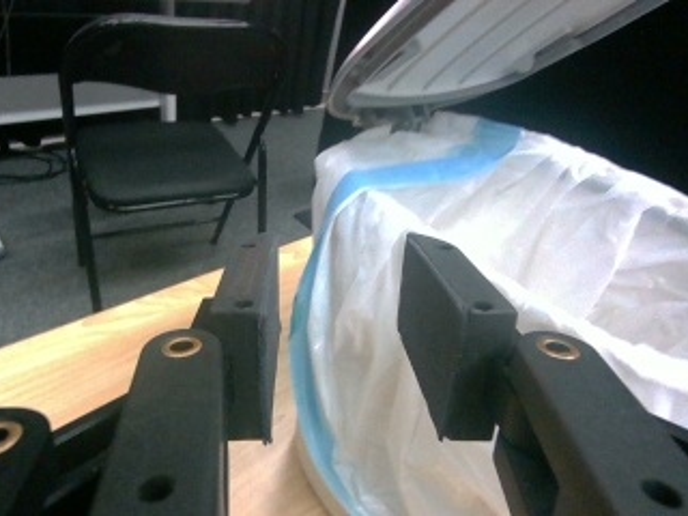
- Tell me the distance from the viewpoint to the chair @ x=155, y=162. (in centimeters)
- About 103.2 cm
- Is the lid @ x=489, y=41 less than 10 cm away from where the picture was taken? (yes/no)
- No
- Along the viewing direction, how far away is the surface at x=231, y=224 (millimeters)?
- About 1652 mm
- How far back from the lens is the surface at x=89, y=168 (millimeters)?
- About 957 mm
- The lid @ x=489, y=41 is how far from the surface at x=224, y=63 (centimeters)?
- About 72.2 cm
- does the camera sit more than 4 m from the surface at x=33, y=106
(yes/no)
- No
